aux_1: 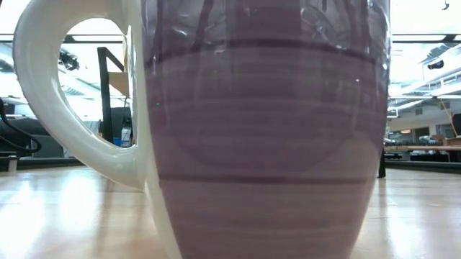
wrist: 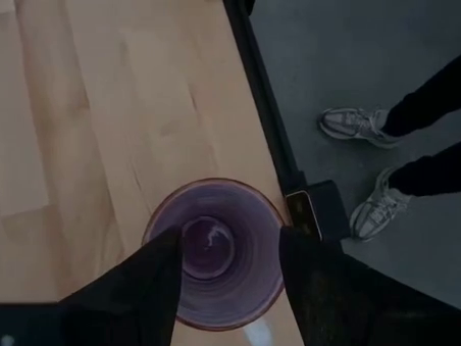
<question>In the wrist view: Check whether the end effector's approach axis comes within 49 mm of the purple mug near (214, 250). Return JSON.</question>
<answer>{"estimate": false}</answer>
